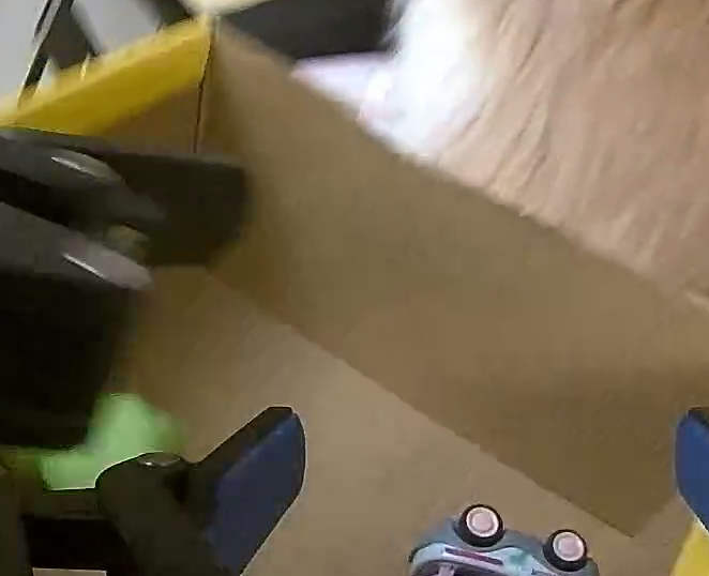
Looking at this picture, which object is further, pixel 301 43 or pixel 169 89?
pixel 301 43

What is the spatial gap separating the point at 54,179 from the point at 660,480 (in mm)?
241

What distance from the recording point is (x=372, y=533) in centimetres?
28.4

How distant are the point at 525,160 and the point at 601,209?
0.132 ft

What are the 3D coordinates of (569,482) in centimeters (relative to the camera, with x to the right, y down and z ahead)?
(8.0, 7.6, 29.3)

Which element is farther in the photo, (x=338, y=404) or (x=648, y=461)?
(x=338, y=404)

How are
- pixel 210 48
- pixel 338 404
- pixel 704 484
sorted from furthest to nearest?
1. pixel 338 404
2. pixel 210 48
3. pixel 704 484

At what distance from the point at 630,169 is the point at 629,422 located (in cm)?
12.0

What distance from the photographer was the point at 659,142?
0.316 m

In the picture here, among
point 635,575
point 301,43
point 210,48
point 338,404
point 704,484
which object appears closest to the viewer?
point 704,484

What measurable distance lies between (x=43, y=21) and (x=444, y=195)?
122.1cm

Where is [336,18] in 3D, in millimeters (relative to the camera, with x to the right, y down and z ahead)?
(-15, -178, 512)

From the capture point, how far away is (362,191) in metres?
0.276

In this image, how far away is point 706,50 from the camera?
30.6 centimetres

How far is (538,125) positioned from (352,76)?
191 mm

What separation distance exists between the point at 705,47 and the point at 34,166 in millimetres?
302

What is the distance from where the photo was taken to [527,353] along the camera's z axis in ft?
0.877

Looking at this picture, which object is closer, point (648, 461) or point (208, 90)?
point (648, 461)

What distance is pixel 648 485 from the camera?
0.878 ft

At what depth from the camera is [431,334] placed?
291 mm

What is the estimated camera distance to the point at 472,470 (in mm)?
308

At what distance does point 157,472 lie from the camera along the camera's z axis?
3.84 inches

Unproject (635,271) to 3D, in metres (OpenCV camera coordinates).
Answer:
(0.084, -0.005, 0.231)
